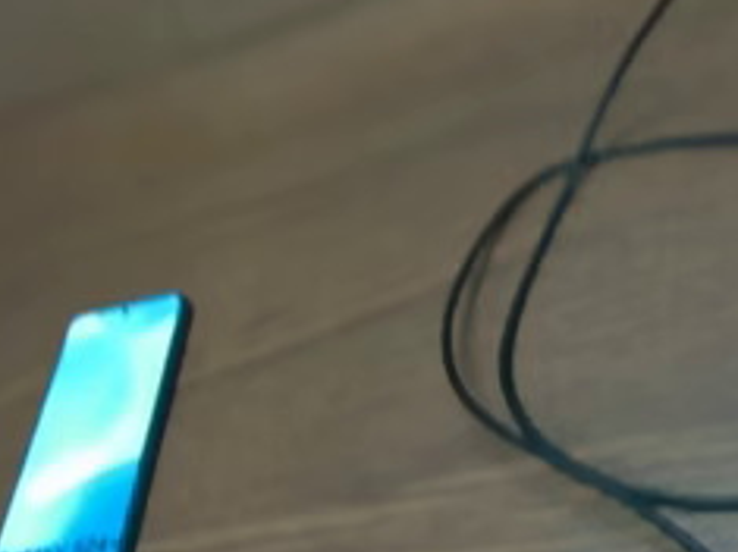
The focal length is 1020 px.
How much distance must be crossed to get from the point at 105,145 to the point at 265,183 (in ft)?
0.51

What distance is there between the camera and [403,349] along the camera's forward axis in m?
0.48

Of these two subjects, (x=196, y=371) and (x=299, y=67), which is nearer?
(x=196, y=371)

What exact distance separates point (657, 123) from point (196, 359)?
0.861 ft

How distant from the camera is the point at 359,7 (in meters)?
0.69

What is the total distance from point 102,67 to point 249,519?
408mm

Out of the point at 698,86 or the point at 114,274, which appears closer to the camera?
the point at 698,86

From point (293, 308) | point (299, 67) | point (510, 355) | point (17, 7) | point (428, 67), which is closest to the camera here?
point (510, 355)

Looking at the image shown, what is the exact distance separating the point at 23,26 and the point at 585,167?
0.42 meters

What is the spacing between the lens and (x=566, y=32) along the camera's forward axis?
1.892 feet

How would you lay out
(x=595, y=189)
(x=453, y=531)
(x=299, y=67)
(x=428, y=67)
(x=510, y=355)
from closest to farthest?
(x=453, y=531) → (x=510, y=355) → (x=595, y=189) → (x=428, y=67) → (x=299, y=67)

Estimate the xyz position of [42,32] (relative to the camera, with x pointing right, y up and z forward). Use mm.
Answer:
(-215, 162, 733)

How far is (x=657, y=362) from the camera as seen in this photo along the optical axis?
16.23 inches

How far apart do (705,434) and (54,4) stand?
0.53m

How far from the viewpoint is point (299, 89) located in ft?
2.14

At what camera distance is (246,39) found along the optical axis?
718 millimetres

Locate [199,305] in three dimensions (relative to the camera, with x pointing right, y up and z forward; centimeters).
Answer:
(-8.8, -1.6, 56.4)

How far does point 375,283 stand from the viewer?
51.5 cm

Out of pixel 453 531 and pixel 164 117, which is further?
pixel 164 117

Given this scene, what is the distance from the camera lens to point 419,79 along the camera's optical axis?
607 millimetres

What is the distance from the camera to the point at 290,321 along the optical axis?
1.720 ft

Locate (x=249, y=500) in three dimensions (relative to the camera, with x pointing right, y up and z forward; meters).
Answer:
(-0.051, -0.100, 0.463)

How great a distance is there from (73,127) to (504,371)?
419 millimetres
